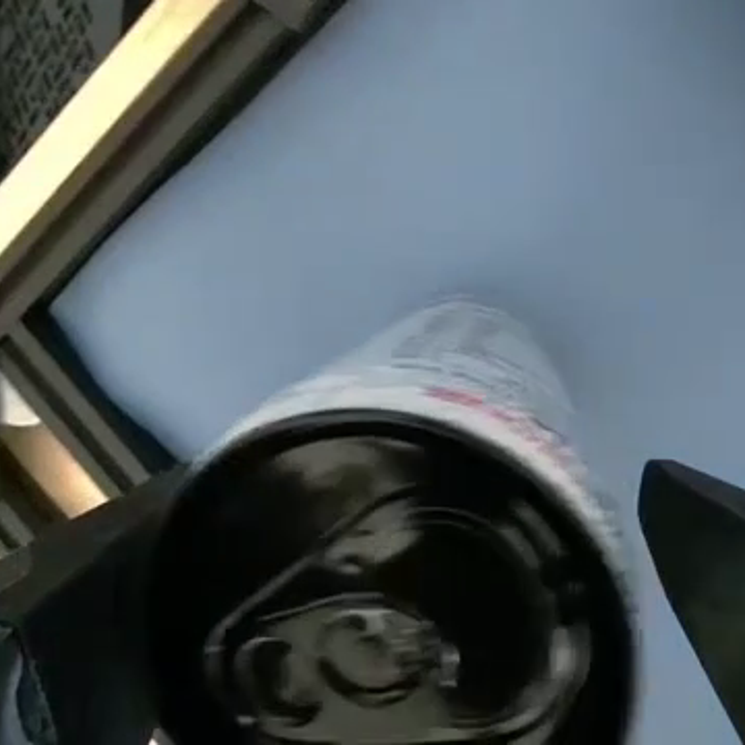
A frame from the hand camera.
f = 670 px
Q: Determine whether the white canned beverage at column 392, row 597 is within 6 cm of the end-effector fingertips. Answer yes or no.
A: yes
